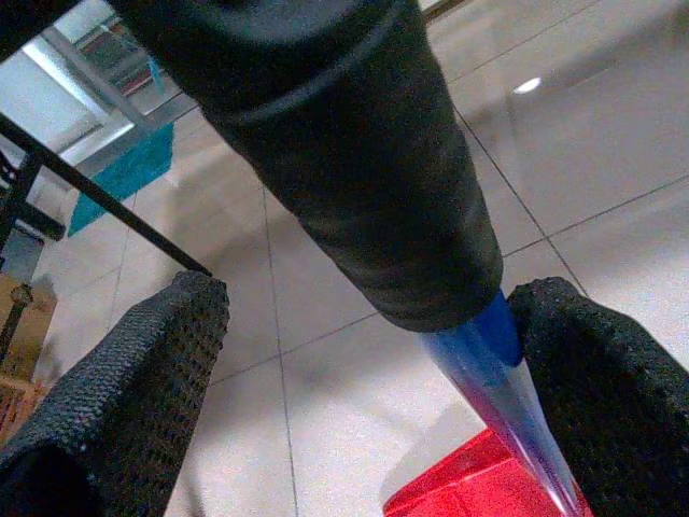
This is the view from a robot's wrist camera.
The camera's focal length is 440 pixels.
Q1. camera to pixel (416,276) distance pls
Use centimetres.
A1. 7.0 centimetres.

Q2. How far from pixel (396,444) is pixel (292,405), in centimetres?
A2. 22.2 centimetres.

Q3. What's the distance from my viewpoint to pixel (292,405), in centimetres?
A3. 80.3 centimetres.

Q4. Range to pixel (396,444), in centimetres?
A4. 67.1 centimetres.

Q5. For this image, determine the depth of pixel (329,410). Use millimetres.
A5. 759 millimetres.

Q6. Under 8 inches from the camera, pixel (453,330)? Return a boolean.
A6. True

